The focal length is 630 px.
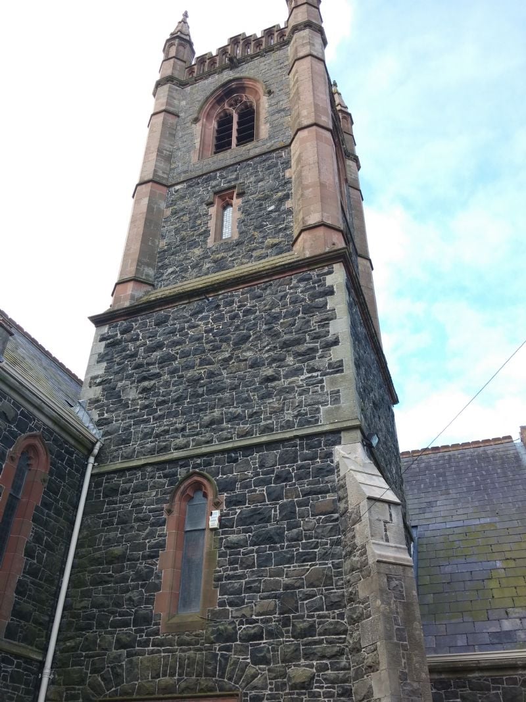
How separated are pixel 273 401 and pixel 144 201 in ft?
25.2

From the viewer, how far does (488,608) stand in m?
11.3

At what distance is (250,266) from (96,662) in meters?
7.72

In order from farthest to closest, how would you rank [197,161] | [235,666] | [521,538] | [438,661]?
[197,161] → [521,538] → [438,661] → [235,666]

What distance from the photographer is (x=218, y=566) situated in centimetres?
938

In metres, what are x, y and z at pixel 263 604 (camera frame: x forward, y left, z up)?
(8.74, -0.01, -3.50)

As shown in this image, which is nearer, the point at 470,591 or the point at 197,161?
the point at 470,591

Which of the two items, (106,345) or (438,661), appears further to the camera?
(106,345)

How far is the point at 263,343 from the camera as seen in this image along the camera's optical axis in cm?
1155

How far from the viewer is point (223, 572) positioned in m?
9.29

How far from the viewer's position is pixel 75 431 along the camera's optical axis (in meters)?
11.1

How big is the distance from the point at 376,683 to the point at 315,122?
1222 centimetres

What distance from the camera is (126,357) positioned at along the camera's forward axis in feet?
41.8

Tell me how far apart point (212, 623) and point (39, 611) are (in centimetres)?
272

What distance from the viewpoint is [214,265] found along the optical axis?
45.6 ft

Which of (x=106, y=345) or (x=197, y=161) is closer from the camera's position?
(x=106, y=345)

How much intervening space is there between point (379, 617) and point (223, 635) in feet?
7.76

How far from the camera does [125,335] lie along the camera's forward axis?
517 inches

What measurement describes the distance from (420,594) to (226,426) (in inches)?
203

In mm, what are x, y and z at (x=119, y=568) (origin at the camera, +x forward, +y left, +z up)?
(9969, 2253, -3429)

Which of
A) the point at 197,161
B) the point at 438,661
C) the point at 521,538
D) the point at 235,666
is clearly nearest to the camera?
the point at 235,666

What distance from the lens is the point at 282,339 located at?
11398mm

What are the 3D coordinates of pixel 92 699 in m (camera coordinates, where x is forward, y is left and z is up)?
(8.91, 2.40, -4.90)
